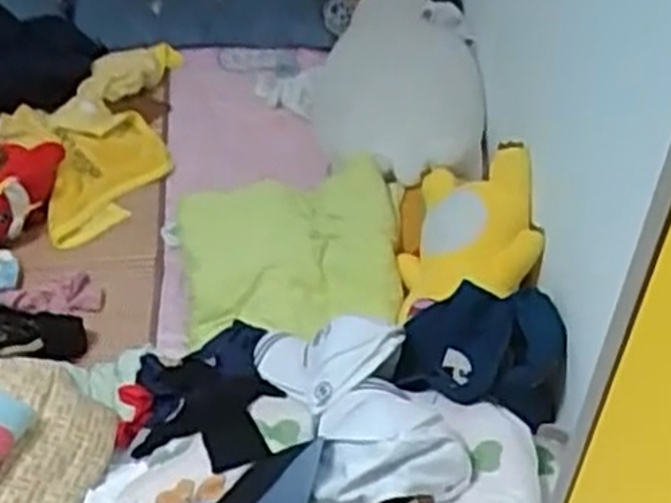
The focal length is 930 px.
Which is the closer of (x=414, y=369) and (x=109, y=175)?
(x=414, y=369)

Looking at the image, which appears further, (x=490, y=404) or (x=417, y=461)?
(x=490, y=404)

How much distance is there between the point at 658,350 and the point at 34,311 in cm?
127.2

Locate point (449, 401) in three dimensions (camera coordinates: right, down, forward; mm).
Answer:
(164, 216, 1330)

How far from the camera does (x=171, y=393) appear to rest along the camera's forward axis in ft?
4.712

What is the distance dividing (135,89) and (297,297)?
2.365 ft

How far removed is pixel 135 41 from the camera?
2215 mm

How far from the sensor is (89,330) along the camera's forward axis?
1.620m

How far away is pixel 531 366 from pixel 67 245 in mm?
952

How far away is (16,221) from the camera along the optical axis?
1717 mm

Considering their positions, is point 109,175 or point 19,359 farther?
point 109,175

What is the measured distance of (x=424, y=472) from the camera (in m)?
1.128

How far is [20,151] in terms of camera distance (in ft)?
5.850

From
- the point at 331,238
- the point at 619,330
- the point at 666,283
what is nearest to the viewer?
the point at 619,330

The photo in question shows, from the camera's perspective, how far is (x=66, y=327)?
1577mm

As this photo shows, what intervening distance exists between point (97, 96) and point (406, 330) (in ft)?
3.192

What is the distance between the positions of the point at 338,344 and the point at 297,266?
26.4cm

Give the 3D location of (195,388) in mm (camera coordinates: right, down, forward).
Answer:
(-215, 210, 1431)

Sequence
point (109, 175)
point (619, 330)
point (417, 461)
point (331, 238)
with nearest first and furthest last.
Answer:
point (619, 330) < point (417, 461) < point (331, 238) < point (109, 175)

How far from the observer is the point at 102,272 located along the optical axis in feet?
5.665

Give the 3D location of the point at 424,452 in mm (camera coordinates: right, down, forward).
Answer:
(109, 246, 1134)

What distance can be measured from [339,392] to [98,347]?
0.509m

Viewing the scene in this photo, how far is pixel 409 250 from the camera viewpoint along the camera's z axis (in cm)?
163.7
